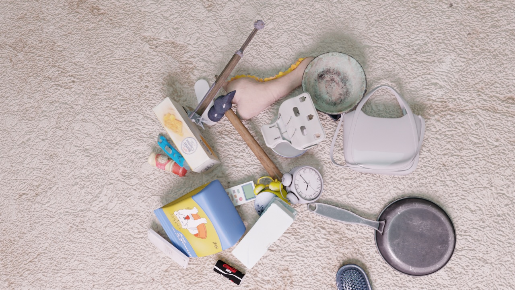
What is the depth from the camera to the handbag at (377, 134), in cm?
89.7
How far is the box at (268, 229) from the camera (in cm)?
89.7
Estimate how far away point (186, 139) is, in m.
0.955
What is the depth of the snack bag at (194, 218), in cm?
93.6
